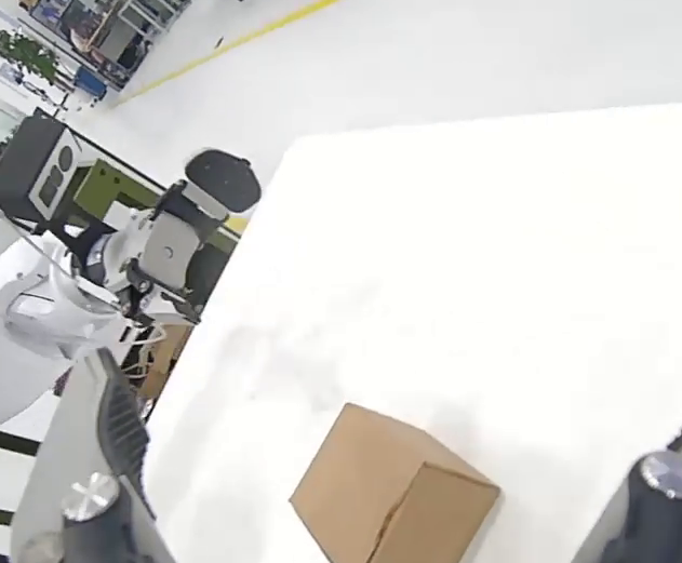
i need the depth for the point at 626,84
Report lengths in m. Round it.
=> 1.21 meters
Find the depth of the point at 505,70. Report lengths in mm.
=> 1580 millimeters
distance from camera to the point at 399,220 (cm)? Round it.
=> 53 centimeters
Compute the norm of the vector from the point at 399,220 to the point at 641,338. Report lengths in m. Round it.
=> 0.28 meters
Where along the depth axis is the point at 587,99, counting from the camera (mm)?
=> 1280 millimeters
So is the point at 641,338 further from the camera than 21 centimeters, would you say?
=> yes
